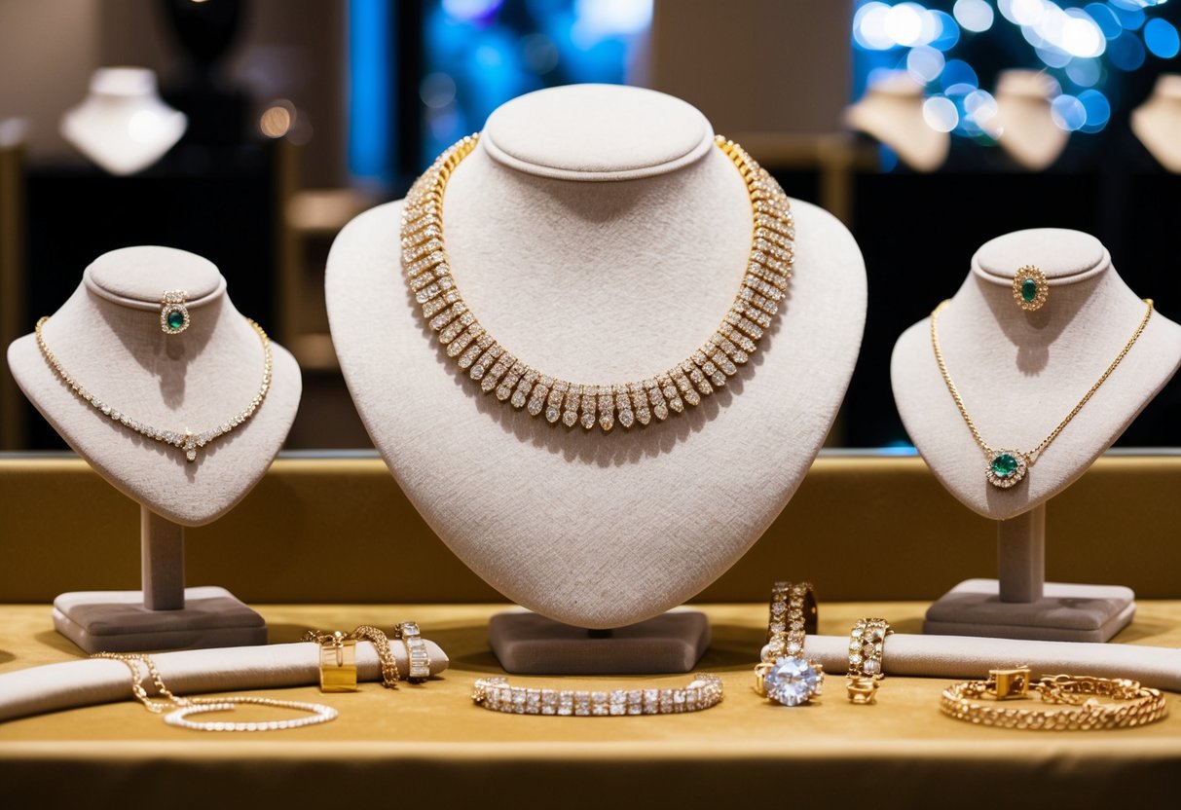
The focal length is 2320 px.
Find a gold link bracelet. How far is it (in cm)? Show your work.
Position in the image: (1057, 693)
Endpoints: (939, 700), (1165, 705)
Apparent size = sqrt((1165 - 939)^2 + (705 - 700)^2) = 226 px
Real size ≈ 9.0 cm
Distance = focal length * real size / apparent size = 2320 * 9.0 / 226 = 92.4 cm
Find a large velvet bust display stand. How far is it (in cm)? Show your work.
Position in the image: (597, 307)
Endpoints: (587, 85), (606, 671)
Apparent size = sqrt((606 - 587)^2 + (671 - 85)^2) = 586 px
Real size ≈ 25.1 cm
Distance = focal length * real size / apparent size = 2320 * 25.1 / 586 = 99.4 cm
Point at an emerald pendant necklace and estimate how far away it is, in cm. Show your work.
Position in the image: (1015, 460)
Endpoints: (974, 433), (1151, 315)
Apparent size = sqrt((1151 - 974)^2 + (433 - 315)^2) = 213 px
Real size ≈ 9.3 cm
Distance = focal length * real size / apparent size = 2320 * 9.3 / 213 = 101.3 cm
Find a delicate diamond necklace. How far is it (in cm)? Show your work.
Position in the image: (582, 394)
Endpoints: (416, 299), (774, 313)
Apparent size = sqrt((774 - 416)^2 + (313 - 299)^2) = 358 px
Real size ≈ 15.4 cm
Distance = focal length * real size / apparent size = 2320 * 15.4 / 358 = 99.8 cm
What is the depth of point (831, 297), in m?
1.012
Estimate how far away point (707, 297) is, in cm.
100.7
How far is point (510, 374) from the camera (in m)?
0.985
